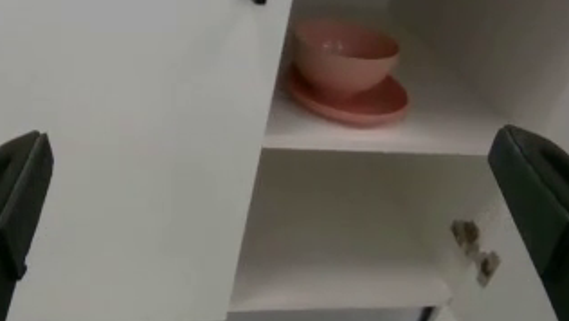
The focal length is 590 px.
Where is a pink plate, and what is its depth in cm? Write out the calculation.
Position in the image: (371, 107)
Endpoints: (291, 97), (407, 103)
Size in pixels = √((407 − 291)² + (103 − 97)²) = 116 px
Actual size ≈ 14.8 cm
Distance = focal length × actual size / size in pixels = 590 × 14.8 / 116 = 75.3 cm
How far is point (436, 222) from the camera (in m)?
0.932
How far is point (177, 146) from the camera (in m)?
0.641
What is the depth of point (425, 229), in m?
0.956
